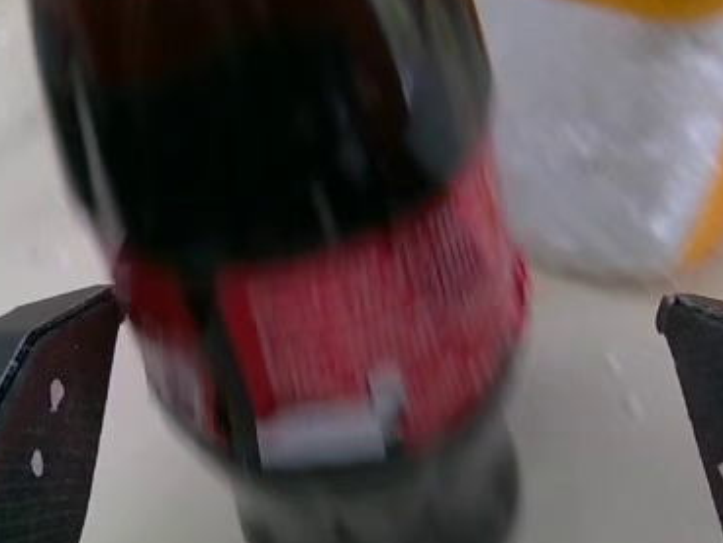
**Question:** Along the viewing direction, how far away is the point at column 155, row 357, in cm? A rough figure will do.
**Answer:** around 10 cm

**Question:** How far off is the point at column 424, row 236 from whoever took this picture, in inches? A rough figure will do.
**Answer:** around 3 in

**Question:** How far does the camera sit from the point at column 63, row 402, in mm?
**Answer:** around 78 mm

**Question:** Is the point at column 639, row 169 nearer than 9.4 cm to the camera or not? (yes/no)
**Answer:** no

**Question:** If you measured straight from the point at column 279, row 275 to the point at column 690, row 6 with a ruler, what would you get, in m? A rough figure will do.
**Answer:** around 0.09 m

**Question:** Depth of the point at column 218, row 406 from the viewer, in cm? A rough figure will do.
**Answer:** around 10 cm

